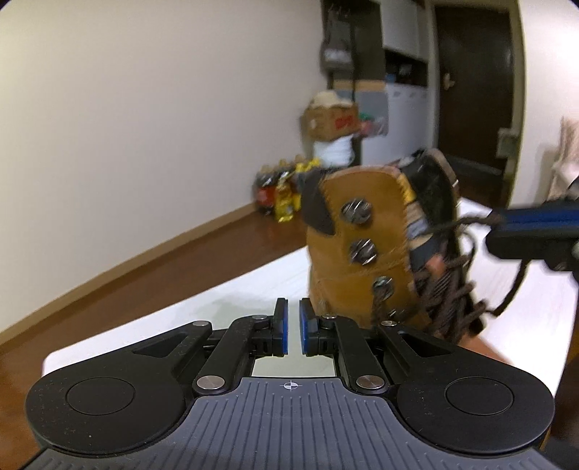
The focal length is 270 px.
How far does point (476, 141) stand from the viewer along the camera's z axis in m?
2.409

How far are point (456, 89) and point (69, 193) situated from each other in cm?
360.9

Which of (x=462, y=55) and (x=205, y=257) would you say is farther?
(x=462, y=55)

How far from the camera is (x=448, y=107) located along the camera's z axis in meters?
2.491

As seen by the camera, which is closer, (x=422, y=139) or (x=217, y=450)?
(x=217, y=450)

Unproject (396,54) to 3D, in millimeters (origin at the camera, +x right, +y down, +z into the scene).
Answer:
(1054, -1802, 2086)

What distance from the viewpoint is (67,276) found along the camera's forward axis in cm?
123.1

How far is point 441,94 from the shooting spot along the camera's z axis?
2.479 meters

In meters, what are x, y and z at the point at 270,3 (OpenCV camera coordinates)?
(-0.128, -1.617, 1.361)

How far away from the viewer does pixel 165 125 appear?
4.422 ft

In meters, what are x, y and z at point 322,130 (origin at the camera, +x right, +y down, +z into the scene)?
(0.242, -0.766, 1.844)

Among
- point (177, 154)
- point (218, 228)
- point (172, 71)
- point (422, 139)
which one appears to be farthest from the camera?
point (422, 139)

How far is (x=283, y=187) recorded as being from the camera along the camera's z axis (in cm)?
178.3

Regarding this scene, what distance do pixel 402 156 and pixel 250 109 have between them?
5.453 feet

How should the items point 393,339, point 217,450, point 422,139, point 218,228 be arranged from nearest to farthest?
point 217,450 < point 393,339 < point 218,228 < point 422,139

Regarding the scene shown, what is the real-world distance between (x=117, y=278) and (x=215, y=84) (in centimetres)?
135.5

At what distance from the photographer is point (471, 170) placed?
8.125 ft

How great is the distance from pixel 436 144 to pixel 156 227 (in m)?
3.125

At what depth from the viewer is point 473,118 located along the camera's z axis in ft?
7.581

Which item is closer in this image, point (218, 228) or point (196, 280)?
point (196, 280)

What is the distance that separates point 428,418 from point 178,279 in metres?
1.546

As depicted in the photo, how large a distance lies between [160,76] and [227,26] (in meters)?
0.546

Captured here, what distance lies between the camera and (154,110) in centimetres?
126.3
